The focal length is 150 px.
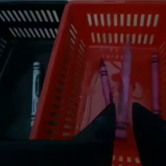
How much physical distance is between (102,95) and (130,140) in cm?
5.7

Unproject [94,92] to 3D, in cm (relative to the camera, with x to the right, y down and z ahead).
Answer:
(1.4, 1.0, 17.1)

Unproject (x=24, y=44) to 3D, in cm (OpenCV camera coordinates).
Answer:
(-7.9, -5.3, 22.3)

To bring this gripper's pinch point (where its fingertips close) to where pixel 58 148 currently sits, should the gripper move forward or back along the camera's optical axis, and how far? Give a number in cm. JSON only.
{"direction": "back", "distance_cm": 6.9}

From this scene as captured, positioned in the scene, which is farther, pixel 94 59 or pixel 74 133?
pixel 94 59

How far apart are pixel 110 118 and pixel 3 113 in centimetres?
15.4

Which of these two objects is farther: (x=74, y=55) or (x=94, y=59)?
(x=94, y=59)

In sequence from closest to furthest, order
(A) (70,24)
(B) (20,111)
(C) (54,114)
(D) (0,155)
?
(D) (0,155) → (C) (54,114) → (A) (70,24) → (B) (20,111)

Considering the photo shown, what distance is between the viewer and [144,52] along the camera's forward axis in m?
0.17

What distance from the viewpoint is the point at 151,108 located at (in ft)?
0.48

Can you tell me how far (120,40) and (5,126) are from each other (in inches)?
6.46

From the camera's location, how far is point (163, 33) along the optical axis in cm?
15.2

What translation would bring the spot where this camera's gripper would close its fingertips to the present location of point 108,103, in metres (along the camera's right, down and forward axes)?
(-0.003, 0.003, 0.051)

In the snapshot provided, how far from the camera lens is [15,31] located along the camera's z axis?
8.30 inches

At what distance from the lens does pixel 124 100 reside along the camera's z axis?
0.502 ft

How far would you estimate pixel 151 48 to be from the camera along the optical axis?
17.1 cm

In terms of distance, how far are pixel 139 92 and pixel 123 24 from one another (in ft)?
0.25

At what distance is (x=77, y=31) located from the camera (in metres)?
0.17

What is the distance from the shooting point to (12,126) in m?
0.18

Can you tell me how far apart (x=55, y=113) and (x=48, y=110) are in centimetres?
1.0

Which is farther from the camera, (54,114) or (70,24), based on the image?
(70,24)

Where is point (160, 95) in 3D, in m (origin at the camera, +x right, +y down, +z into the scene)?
(0.082, 0.013, 0.147)

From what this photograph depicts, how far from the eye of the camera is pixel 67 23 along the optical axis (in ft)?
0.49

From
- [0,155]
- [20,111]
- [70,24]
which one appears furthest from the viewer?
[20,111]

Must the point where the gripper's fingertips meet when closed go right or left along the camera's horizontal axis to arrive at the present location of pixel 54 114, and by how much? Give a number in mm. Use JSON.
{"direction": "left", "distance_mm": 53}

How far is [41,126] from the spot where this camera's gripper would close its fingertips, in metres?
0.06

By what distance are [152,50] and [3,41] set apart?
195 mm
